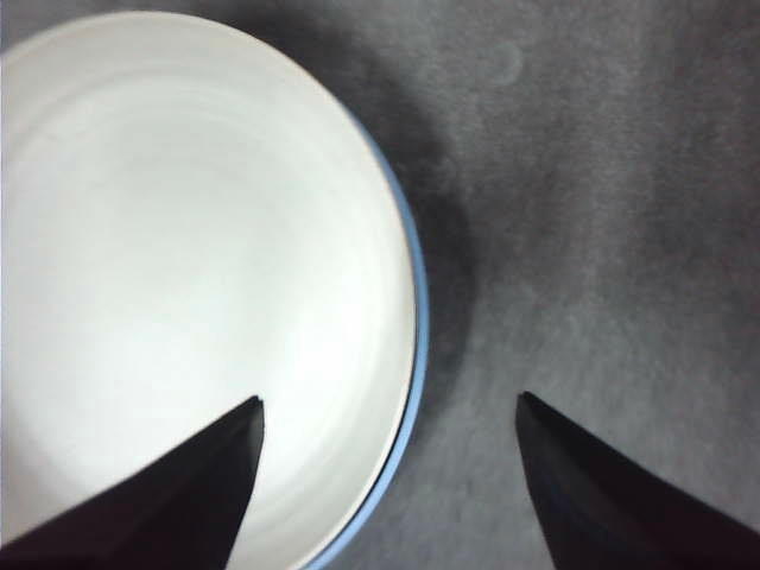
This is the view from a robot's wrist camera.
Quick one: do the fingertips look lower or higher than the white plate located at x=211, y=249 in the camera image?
lower
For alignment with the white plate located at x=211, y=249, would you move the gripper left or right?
left
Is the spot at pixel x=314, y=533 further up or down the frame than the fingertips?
down
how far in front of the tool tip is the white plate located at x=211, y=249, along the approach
9.9 cm
